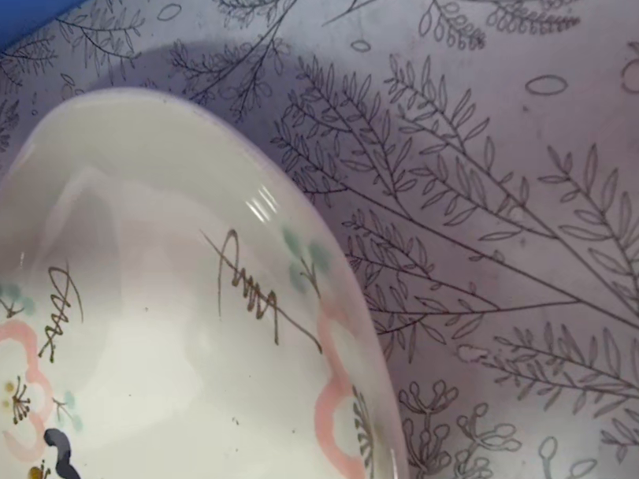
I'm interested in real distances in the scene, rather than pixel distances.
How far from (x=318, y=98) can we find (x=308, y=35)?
1.7cm

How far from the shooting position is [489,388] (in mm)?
133

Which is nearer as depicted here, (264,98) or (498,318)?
(498,318)

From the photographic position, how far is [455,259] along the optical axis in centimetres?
13.7

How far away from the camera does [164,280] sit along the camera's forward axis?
0.541 feet

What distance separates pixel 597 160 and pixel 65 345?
183 mm

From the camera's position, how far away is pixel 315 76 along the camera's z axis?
0.512ft

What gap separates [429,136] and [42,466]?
19.4 centimetres

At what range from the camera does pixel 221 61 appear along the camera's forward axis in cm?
17.4

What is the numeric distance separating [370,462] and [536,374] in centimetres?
4.4

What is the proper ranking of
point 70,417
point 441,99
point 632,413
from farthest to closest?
point 70,417 > point 441,99 > point 632,413

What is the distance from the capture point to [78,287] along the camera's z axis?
0.189 metres

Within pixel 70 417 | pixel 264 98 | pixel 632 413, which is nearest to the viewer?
pixel 632 413

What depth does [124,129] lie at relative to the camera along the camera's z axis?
0.510 ft

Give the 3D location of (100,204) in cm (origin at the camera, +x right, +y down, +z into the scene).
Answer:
(-7.5, -1.1, 17.6)

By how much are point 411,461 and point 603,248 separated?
0.068m

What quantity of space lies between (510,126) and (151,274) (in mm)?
110

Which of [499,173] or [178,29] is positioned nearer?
[499,173]

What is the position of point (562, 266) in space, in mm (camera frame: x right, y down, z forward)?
(53, 6, 125)

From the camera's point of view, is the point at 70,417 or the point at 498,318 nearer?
the point at 498,318

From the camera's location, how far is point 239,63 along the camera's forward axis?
170 mm

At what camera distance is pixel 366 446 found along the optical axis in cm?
11.7

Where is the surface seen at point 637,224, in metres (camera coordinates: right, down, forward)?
(0.064, -0.002, 0.117)
